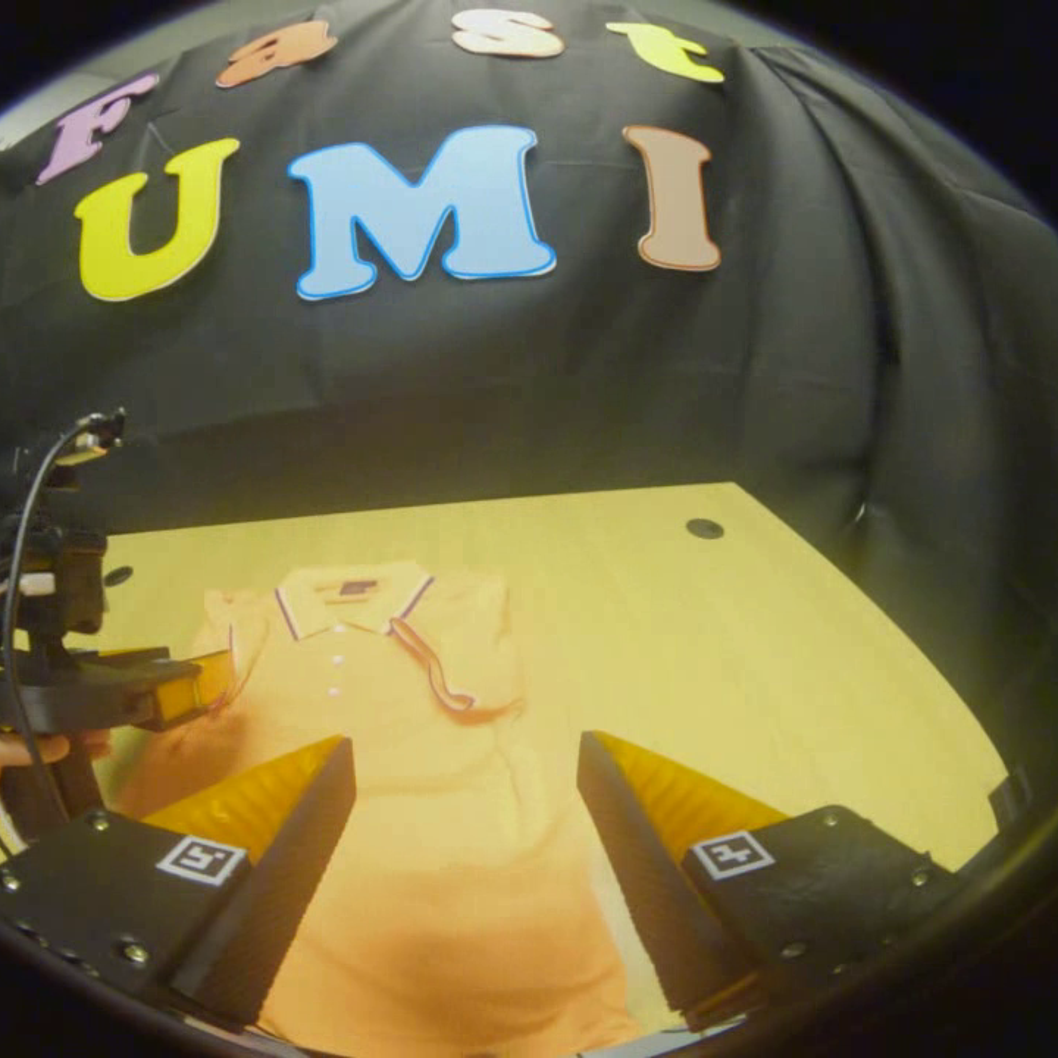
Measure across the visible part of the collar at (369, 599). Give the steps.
Physical span ≈ 15.2 cm
Edges: (280, 605), (421, 596)
Span in pixels = √((421 − 280)² + (605 − 596)²) = 141 px
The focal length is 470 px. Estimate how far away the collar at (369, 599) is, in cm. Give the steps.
Depth = focal length × physical span ÷ span in pixels = 470 × 15.2 ÷ 141 = 50.7 cm
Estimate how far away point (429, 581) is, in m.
0.506
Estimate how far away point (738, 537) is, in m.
0.535
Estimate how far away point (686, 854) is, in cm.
6.8
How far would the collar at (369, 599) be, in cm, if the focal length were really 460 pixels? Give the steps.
Depth = focal length × physical span ÷ span in pixels = 460 × 15.2 ÷ 141 = 49.6 cm
